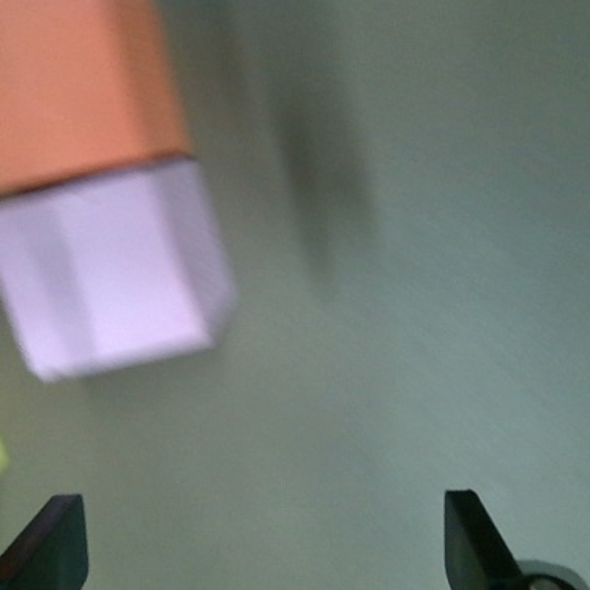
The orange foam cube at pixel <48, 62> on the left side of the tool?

Yes

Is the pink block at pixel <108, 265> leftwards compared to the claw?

Yes

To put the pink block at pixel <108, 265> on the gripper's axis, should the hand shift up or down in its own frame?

Up

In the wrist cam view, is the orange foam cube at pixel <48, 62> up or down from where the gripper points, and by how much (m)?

Up: 0.123 m

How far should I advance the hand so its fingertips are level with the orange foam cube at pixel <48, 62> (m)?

About 0.041 m

